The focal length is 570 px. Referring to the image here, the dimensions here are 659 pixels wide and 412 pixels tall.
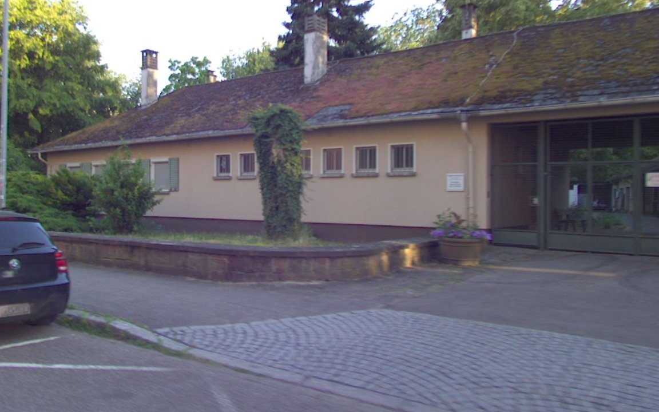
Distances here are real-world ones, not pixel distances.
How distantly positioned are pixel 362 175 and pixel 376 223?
1.35 meters

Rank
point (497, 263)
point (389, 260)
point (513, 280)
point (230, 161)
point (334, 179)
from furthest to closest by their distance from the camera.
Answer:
point (230, 161)
point (334, 179)
point (497, 263)
point (389, 260)
point (513, 280)

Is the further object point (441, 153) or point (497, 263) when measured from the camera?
point (441, 153)

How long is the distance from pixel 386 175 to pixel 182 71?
23.0 meters

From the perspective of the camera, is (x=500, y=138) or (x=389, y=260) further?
(x=500, y=138)

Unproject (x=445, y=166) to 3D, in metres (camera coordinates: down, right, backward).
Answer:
(-0.97, 2.86, -15.00)

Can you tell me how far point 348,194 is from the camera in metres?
16.4

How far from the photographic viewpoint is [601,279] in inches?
381

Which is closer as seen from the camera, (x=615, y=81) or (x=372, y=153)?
(x=615, y=81)

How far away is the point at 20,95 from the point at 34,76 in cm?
479

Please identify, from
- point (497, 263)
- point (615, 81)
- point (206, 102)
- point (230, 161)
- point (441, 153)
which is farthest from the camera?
point (206, 102)

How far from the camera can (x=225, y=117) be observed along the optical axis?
19.6m

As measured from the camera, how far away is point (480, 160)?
1457cm

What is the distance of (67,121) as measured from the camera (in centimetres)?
2935

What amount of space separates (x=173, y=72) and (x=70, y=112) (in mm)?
8541

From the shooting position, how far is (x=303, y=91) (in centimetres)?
1953

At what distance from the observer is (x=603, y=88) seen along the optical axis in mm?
13015

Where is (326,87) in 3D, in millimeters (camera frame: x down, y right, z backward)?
(-3855, -126, -19195)

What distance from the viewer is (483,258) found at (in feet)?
37.0

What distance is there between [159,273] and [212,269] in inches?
46.4

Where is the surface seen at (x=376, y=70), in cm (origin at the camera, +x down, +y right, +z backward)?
(-434, 151, -1919)

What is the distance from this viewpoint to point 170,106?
2386 centimetres

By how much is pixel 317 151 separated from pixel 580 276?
8.60 m
